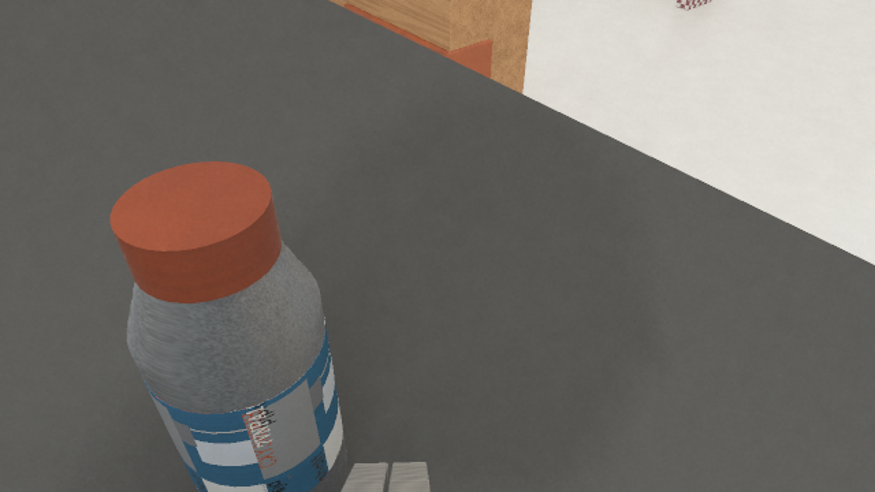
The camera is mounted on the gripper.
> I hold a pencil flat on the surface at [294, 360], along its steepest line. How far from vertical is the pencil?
0 degrees.
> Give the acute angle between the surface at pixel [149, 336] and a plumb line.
23 degrees.
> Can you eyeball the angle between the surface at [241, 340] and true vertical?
23 degrees.
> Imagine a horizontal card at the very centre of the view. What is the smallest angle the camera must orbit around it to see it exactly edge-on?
40 degrees.
